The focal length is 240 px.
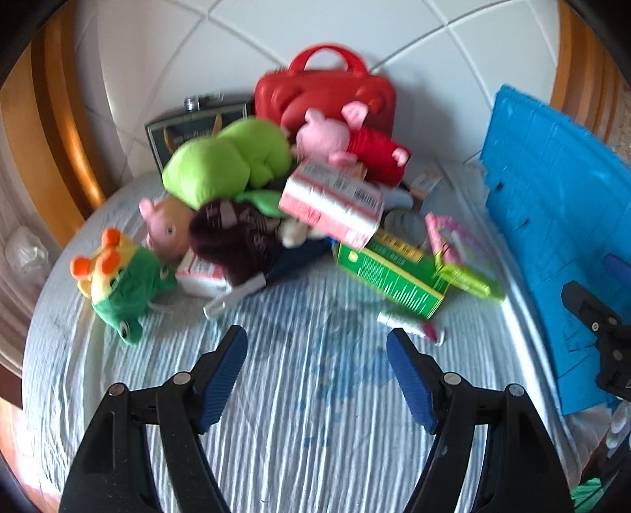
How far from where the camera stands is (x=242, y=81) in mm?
450

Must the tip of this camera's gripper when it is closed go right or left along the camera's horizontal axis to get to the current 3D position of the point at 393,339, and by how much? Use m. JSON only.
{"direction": "right", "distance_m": 0.038}

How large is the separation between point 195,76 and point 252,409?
70.4 cm

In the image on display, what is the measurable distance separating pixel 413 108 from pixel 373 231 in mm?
500

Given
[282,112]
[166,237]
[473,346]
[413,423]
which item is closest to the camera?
[413,423]

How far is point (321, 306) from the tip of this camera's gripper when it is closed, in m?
0.182

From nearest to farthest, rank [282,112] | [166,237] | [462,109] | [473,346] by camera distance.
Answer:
[473,346] < [166,237] < [282,112] < [462,109]

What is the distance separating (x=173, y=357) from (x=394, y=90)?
1.953ft

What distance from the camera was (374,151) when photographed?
34.1cm

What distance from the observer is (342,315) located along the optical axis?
0.995 feet

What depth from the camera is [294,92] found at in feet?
1.199

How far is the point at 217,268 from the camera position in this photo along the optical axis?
0.281m

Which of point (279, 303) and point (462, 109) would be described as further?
point (462, 109)

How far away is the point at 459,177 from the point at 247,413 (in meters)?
0.696

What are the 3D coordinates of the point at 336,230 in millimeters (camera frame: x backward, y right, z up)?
(-279, 26, 43)

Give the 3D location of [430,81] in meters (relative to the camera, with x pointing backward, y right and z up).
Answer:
(-0.444, 0.308, 0.489)

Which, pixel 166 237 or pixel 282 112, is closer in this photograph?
pixel 166 237

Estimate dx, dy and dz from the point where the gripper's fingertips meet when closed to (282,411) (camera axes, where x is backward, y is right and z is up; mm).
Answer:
(-96, -34, -121)

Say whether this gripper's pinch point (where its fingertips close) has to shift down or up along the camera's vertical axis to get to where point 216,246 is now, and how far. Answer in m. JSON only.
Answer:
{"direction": "up", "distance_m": 0.058}

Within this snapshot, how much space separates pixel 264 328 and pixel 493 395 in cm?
26.3

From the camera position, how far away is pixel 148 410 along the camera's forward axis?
0.060 metres

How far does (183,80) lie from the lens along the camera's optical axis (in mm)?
415

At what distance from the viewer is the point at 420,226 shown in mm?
411

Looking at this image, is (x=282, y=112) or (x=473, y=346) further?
(x=282, y=112)

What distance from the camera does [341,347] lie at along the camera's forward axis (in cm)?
27.5

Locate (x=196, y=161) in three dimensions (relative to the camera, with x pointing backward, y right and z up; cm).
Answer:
(-26.4, -15.1, 13.6)

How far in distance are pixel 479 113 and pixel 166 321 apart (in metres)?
0.905
